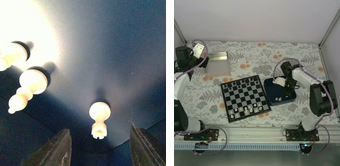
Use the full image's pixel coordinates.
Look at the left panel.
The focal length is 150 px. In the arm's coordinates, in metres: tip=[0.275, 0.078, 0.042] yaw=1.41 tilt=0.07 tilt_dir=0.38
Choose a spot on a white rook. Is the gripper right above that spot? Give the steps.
White rook: pixel (100, 119)
Going straight down, the gripper lands at: (102, 113)
Error right in the image: about -0.002 m
Error up in the image: about -0.003 m
Image right, in the arm's axes = (cos(yaw), sin(yaw)) = (cos(1.41), sin(1.41)) = (0.160, 0.987)
Image up, in the arm's axes = (-sin(yaw), cos(yaw)) = (-0.987, 0.160)
Move = error right * image right + error up * image up = -0.002 * (0.160, 0.987) + (-0.003) * (-0.987, 0.160) = (0.003, -0.002) m
New position = tip + move = (0.275, 0.078) + (0.003, -0.002) = (0.278, 0.076) m
Length of the move = sqrt(0.003^2 + (-0.002)^2) = 0.004 m
Lined up (within 0.02 m)? 0.004 < 0.02, so yes
